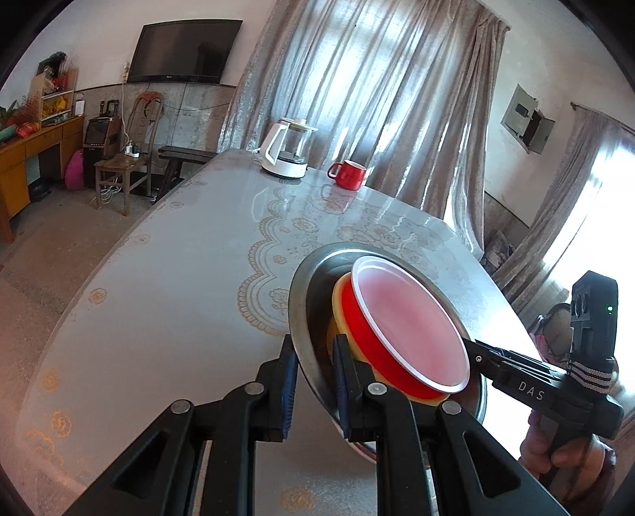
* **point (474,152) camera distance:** 1.535 meters
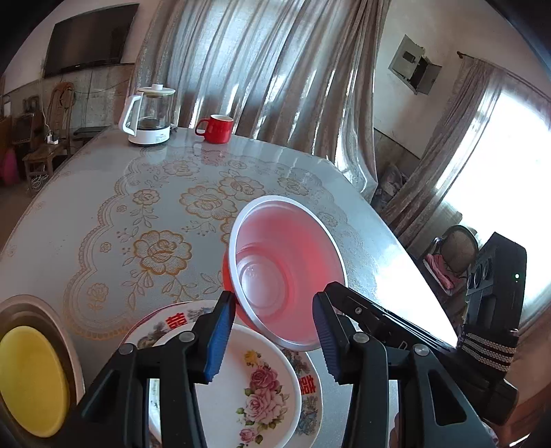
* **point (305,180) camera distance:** 0.639 meters
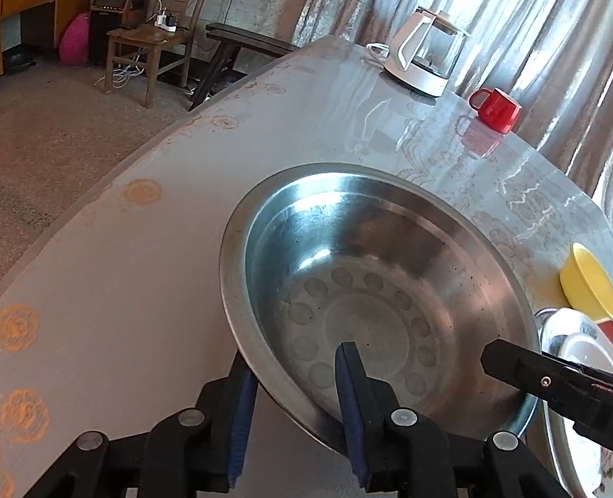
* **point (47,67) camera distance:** 1.690 meters
